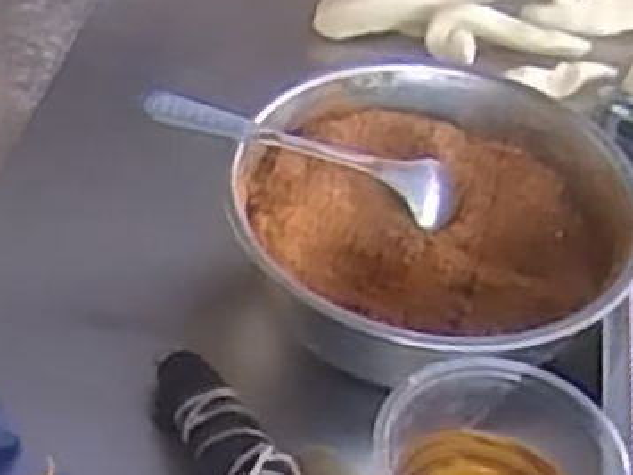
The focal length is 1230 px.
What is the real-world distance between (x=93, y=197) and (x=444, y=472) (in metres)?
0.27

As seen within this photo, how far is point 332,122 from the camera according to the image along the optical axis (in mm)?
601

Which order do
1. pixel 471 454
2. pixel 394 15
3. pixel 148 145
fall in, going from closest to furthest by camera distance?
pixel 471 454 < pixel 148 145 < pixel 394 15

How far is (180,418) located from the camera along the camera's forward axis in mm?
508

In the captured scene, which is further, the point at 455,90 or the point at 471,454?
the point at 455,90

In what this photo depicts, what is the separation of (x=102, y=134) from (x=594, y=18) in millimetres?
315

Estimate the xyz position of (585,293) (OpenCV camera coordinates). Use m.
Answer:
(0.113, 0.024, 0.530)

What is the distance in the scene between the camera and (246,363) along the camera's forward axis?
632 millimetres

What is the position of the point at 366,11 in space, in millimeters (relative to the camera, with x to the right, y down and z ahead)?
(29, -132, 733)

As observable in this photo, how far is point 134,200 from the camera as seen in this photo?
0.67 metres

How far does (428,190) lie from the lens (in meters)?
0.58

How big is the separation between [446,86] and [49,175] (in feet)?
0.75

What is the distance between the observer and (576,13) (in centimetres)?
77.6

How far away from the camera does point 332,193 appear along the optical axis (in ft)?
1.85

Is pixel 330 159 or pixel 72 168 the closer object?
pixel 330 159

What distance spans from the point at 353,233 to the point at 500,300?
0.07 metres

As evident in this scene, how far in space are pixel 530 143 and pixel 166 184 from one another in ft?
0.63

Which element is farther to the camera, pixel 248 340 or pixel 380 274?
pixel 248 340

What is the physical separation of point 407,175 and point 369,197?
0.02 metres

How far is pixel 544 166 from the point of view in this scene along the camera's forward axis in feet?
1.97

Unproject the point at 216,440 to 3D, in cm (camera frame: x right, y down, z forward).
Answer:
(-4.0, 8.1, 48.9)

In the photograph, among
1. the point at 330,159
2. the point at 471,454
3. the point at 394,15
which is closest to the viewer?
the point at 471,454

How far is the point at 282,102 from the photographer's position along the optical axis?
0.58 meters
